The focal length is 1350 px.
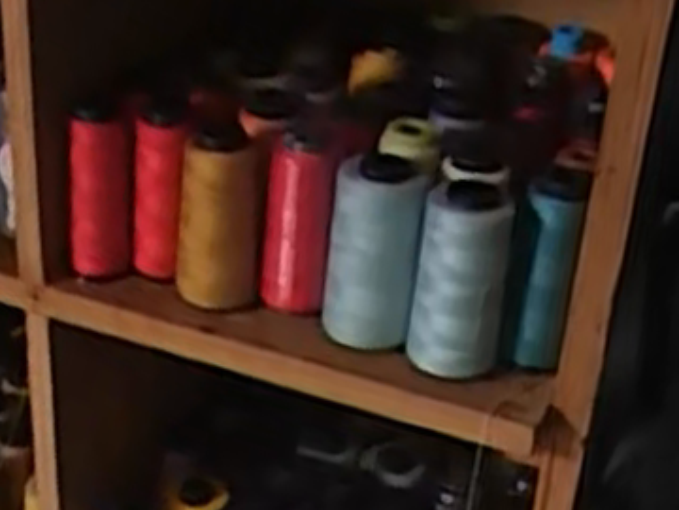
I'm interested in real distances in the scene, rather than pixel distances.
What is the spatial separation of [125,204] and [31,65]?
0.107 metres

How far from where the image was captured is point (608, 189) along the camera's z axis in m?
0.696

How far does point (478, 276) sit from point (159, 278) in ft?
0.675

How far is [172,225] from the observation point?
0.810 m

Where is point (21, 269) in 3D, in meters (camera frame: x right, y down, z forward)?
(-0.197, 0.009, 0.829)

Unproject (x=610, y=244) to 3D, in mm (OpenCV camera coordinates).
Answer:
(141, -5, 711)

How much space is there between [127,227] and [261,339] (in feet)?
0.358

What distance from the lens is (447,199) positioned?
0.727 meters

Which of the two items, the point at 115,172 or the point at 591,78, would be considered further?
the point at 591,78

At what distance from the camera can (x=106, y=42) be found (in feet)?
2.469

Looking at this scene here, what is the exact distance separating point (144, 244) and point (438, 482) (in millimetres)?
335

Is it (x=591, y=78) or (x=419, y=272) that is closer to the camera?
(x=419, y=272)

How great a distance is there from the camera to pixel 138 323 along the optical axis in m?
0.817

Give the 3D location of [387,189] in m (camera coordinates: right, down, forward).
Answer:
(0.026, -0.035, 0.741)

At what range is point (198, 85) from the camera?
79.8cm

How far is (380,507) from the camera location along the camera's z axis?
1010 mm

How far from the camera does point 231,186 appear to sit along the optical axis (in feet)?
2.572

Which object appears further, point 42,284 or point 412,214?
point 42,284

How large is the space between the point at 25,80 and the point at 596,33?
14.81 inches

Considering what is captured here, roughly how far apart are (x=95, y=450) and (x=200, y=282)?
0.203m

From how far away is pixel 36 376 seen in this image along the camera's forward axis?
0.883m
